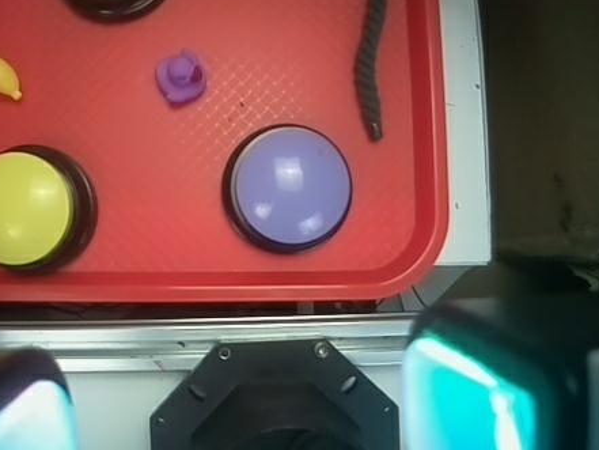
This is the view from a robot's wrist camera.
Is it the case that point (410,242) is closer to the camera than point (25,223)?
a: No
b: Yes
a
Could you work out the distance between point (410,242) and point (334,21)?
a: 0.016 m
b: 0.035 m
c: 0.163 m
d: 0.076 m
c
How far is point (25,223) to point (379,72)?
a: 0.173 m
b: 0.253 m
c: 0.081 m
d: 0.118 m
b
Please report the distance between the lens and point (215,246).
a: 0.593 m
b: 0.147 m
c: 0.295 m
c
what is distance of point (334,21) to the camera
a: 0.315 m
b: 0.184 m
a
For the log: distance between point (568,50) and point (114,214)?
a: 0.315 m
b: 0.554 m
a
